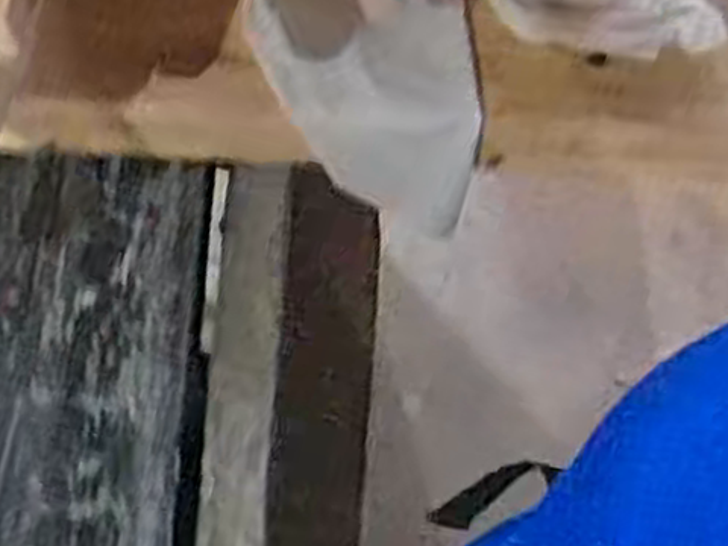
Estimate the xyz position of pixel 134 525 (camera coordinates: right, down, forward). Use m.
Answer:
(-0.147, 0.161, 0.716)

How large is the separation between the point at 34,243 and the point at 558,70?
397 mm

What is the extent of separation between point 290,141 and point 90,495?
297 mm

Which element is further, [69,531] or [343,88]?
[343,88]

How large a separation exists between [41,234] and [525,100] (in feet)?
1.18

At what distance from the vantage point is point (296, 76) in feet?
2.66

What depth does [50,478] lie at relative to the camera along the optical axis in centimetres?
72.5

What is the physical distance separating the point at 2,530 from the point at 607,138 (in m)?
0.50

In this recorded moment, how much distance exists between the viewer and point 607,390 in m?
1.58

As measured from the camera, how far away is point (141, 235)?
0.83m

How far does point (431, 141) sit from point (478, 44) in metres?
0.08

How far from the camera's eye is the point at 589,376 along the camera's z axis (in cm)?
158.2

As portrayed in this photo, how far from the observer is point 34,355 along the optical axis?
772 mm

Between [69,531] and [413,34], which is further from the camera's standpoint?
[413,34]

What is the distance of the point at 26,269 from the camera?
800mm

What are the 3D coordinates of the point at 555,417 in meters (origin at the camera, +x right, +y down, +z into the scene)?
(0.257, 0.197, 1.578)

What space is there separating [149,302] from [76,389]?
8.3 cm

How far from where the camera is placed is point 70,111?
2.665 feet

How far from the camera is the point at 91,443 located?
2.441ft

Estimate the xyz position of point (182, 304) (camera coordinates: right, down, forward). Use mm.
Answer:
(-130, 22, 813)

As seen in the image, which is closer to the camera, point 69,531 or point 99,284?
point 69,531
